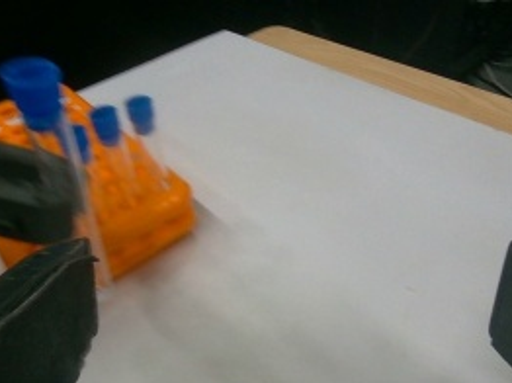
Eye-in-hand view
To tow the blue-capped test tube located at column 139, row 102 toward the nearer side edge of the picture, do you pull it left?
yes

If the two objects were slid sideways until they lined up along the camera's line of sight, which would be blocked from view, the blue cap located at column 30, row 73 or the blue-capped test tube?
the blue-capped test tube

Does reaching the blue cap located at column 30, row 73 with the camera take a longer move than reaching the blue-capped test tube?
no

